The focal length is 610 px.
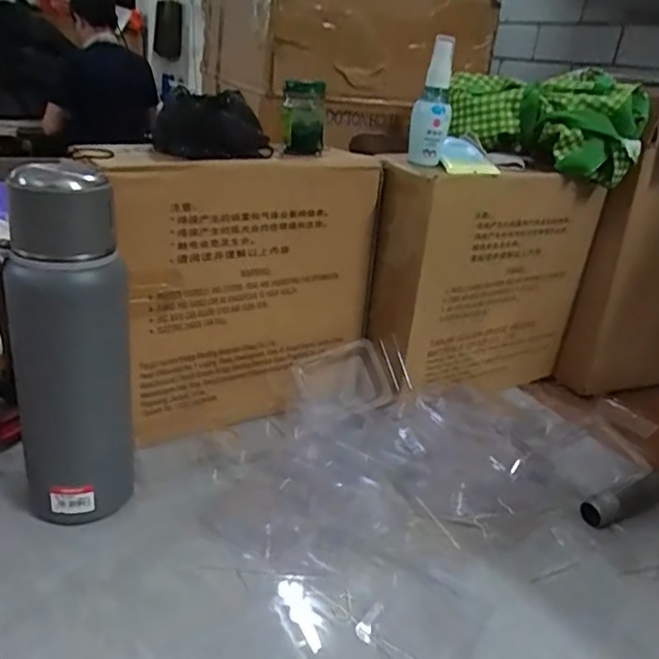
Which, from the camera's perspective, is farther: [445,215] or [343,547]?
[445,215]

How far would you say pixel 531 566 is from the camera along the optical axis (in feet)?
1.64

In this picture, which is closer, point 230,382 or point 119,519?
point 119,519

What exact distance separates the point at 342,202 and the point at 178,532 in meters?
0.34

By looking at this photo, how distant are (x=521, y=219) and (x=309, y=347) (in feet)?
0.90

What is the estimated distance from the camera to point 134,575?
45.4cm

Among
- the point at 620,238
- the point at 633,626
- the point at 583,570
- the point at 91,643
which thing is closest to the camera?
the point at 91,643

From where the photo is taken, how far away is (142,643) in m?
0.41

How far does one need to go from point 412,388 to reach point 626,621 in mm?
287

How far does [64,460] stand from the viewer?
511 mm

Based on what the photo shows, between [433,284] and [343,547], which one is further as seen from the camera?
[433,284]

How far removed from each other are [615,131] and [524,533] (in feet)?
1.41

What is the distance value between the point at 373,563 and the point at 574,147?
1.580ft

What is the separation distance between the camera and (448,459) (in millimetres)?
579

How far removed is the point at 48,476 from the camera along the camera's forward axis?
509 millimetres

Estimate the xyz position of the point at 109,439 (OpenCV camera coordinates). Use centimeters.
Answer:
(-18.7, 9.4, 51.5)

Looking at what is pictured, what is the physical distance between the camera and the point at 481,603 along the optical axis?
0.46 metres

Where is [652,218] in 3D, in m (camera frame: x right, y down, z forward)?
(0.390, -0.135, 0.735)

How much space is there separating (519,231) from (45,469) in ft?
1.74

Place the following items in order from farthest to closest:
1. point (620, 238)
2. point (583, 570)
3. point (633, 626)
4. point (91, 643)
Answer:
point (620, 238)
point (583, 570)
point (633, 626)
point (91, 643)

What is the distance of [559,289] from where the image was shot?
0.76 m

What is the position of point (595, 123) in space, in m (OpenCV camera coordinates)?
(0.285, -0.220, 0.651)

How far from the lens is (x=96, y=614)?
423 millimetres
